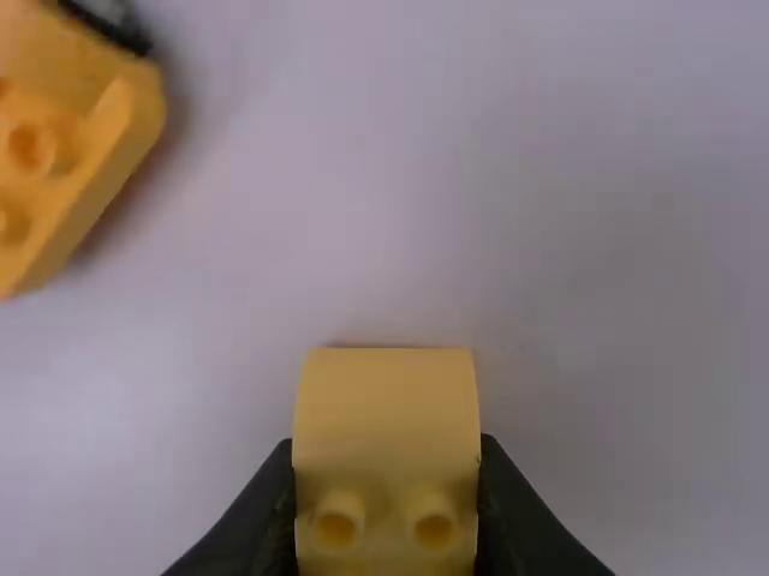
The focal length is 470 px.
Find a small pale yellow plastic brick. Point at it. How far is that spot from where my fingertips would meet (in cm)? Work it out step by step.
Where the fingertips would meet: pixel (389, 466), depth ≈ 9.5 cm
Small pale yellow plastic brick: pixel (388, 426), depth ≈ 7.9 cm
Ahead = object depth - fingertip depth = 7.9 - 9.5 = -1.6 cm
Right of the fingertips ≈ 0.0 cm
Down from the fingertips ≈ -1.3 cm
Straight-line distance = √(ahead² + right² + down²) = √((-1.6)² + 0.0² + (-1.3)²) = 2.1 cm
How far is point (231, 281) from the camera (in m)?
0.096
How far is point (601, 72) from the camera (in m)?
0.078
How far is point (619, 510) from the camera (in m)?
0.094
